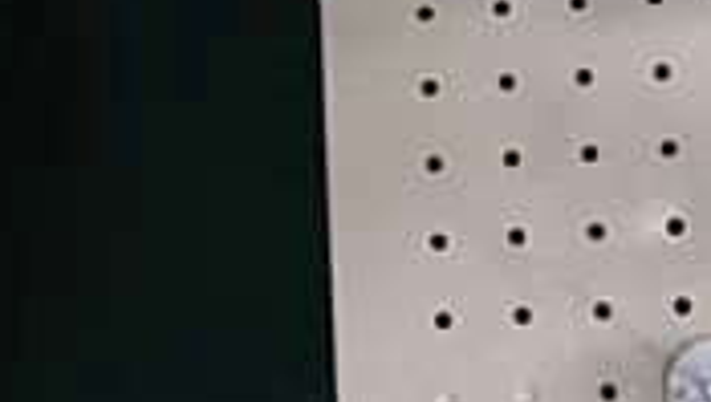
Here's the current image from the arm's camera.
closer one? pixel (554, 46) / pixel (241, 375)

pixel (554, 46)

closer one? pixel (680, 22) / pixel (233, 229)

pixel (680, 22)

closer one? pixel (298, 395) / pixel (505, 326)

pixel (505, 326)

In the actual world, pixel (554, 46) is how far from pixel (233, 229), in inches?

6.5

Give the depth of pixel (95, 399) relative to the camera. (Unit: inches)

16.1

